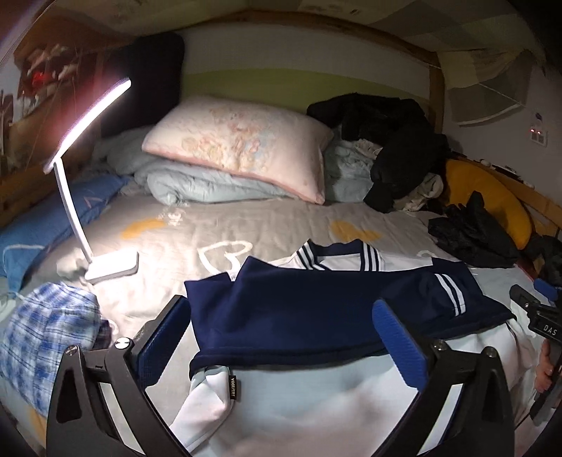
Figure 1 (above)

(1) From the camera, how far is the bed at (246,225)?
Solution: about 22.6 inches
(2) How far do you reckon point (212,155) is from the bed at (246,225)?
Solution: about 10.7 inches
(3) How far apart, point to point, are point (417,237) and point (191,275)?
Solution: about 23.1 inches
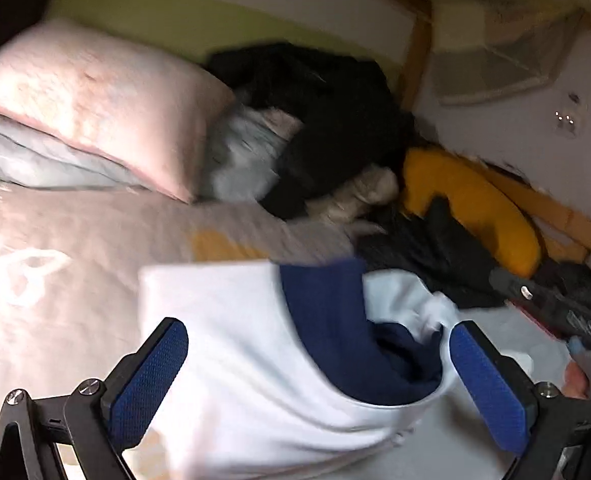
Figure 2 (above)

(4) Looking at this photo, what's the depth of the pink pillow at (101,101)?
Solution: about 19.9 inches
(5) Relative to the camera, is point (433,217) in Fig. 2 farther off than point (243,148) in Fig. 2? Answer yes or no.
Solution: no
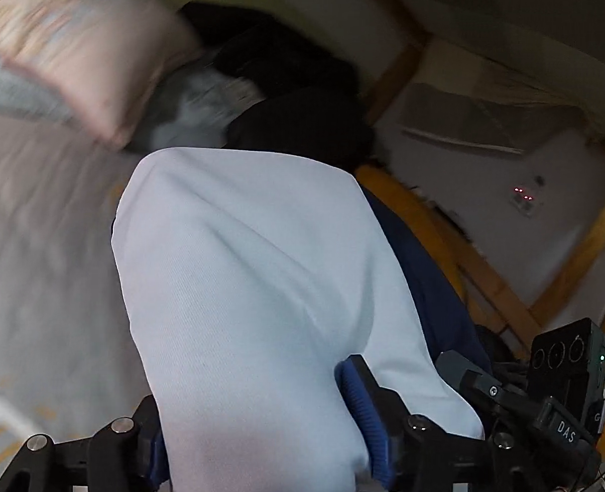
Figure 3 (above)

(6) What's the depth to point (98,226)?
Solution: about 11.6 inches
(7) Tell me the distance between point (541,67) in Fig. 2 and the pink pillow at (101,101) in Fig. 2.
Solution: about 46.2 inches
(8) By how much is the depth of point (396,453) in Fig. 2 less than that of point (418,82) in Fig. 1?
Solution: 25.2 inches
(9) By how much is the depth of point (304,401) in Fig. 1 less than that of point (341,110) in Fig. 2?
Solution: 22.7 inches
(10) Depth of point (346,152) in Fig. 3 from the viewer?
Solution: about 33.2 inches
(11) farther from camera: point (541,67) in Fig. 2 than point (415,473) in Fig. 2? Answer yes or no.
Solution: yes
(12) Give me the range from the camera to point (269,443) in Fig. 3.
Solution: about 2.7 inches
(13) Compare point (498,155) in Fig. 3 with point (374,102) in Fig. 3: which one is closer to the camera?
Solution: point (498,155) in Fig. 3
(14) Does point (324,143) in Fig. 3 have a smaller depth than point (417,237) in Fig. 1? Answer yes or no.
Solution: no
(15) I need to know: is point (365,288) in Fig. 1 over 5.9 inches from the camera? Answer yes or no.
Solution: yes
